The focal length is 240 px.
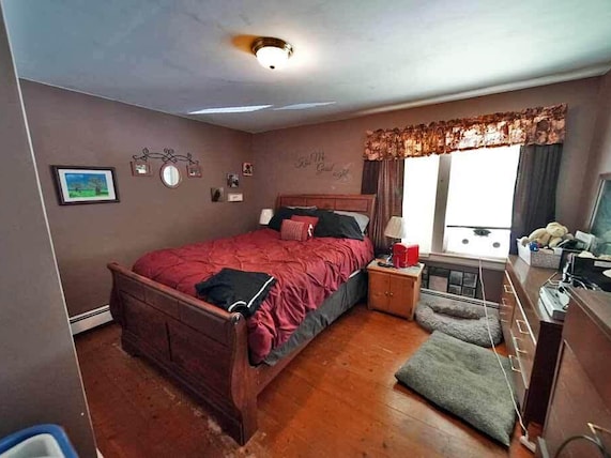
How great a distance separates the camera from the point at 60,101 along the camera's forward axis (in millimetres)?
2156

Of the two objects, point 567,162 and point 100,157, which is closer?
point 567,162

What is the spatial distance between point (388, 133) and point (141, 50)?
7.76 ft

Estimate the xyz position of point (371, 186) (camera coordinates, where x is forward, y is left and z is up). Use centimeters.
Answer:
(301, -83, 53)

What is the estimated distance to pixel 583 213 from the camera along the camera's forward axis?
1.98 m

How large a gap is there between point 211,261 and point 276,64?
5.12 feet

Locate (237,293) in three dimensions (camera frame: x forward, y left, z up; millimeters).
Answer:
(1397, 395, -374)

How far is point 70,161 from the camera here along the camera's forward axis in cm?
225

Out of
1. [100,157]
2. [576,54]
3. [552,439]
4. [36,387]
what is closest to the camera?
[36,387]

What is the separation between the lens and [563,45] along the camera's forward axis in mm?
1524

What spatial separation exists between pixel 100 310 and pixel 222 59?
2.69 metres

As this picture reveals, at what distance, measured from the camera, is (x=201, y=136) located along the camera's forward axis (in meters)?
3.30

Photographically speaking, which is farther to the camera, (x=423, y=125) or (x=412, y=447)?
(x=423, y=125)

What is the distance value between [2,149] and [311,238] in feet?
7.94

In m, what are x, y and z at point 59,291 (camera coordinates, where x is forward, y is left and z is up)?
(0.85, 0.86, -0.22)

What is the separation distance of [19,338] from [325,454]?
56.6 inches

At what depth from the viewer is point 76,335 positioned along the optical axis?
2.34 metres

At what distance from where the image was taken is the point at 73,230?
2.32 metres

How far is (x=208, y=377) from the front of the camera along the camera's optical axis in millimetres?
1476

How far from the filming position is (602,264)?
4.17 feet

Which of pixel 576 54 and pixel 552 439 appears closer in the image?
pixel 552 439

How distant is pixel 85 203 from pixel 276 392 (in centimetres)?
248

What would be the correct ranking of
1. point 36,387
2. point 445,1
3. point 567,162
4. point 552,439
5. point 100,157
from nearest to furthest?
1. point 36,387
2. point 552,439
3. point 445,1
4. point 567,162
5. point 100,157
